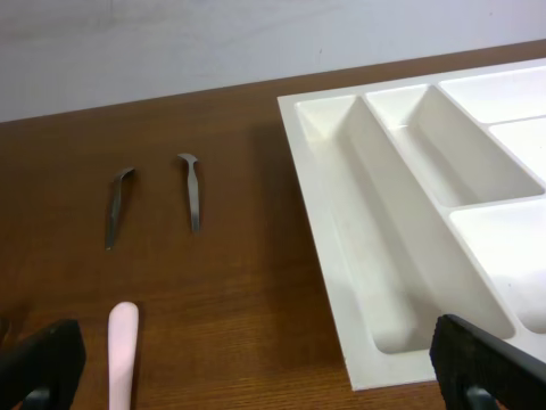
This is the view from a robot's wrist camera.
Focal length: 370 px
Which do the jaws come closer to, the tray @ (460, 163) or the pink handle?
Answer: the pink handle
